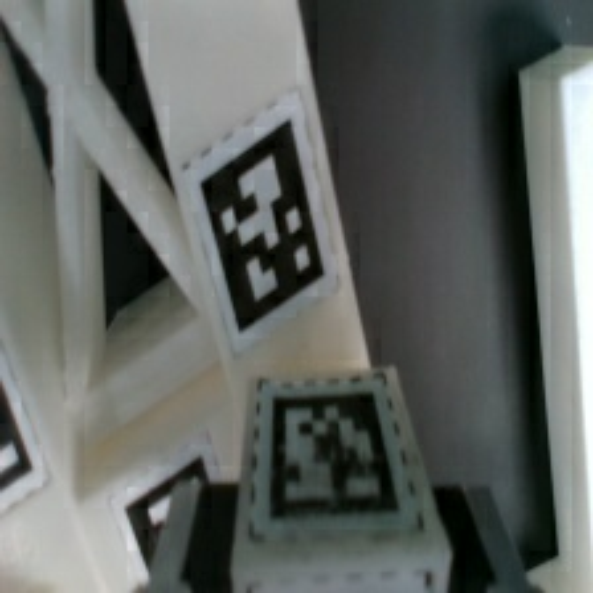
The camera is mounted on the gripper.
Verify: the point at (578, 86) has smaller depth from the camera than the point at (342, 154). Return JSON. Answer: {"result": true}
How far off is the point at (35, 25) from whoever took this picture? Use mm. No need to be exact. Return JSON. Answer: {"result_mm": 99}
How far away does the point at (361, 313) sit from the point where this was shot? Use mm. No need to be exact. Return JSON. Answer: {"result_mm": 199}
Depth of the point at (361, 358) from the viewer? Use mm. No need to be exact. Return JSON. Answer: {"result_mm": 104}
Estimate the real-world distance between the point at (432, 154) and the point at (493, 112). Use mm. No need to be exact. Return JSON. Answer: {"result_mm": 28}
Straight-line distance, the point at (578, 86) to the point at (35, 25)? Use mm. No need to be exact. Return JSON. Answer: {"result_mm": 172}
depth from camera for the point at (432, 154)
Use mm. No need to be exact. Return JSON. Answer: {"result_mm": 186}
